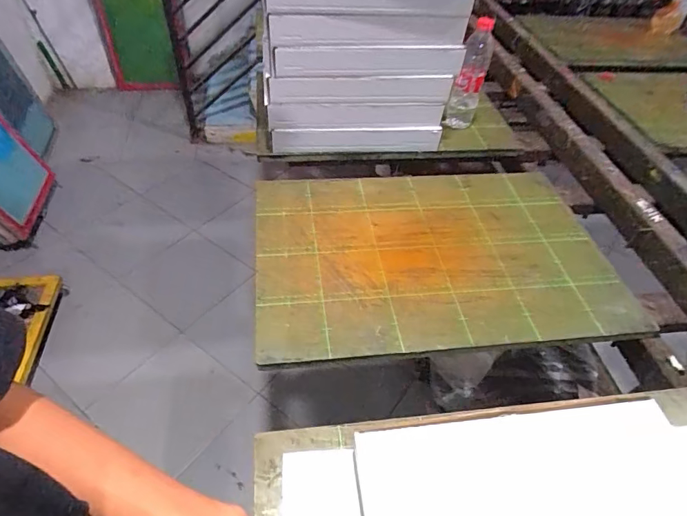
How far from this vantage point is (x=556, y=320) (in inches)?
24.98

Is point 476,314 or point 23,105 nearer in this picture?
point 476,314

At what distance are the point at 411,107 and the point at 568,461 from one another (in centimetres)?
66.3

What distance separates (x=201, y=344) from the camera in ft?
5.36

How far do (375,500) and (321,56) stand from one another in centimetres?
69.7

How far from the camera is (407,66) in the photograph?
32.68 inches

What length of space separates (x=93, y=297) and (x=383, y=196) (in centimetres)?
143.2

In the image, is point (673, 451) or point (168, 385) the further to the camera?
point (168, 385)

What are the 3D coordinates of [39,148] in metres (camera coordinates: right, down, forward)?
(-1.629, -0.586, 2.344)

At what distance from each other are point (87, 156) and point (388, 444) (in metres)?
2.51

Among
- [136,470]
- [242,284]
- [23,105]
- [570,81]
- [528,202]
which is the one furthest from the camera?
[23,105]

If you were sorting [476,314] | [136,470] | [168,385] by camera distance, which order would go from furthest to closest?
[168,385]
[476,314]
[136,470]

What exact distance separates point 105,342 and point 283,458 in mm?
1392

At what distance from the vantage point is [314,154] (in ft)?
2.96

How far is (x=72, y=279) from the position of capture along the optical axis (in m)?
1.78

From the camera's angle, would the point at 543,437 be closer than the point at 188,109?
Yes

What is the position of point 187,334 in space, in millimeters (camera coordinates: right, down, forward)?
(-587, 290, 1650)

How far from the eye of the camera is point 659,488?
464mm

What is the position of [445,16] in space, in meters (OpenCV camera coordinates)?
(0.174, -0.412, 0.746)

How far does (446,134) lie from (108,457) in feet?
2.83

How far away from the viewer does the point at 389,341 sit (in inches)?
23.89

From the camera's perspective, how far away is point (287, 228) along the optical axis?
749mm

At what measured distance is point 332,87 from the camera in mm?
824
